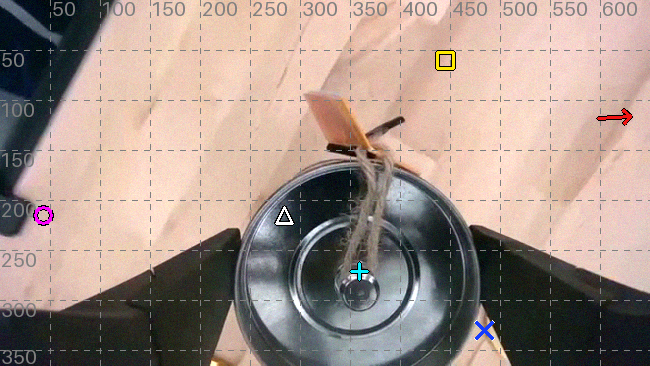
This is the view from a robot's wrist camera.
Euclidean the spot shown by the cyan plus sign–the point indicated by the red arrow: 243 mm.
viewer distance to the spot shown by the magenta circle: 228 mm.
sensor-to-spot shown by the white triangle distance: 96 mm.
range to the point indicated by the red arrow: 219 mm.
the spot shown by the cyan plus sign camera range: 93 mm.
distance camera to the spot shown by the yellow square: 219 mm.
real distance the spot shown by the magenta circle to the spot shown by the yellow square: 296 mm.
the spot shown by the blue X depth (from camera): 227 mm.
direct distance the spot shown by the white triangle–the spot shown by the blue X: 202 mm.
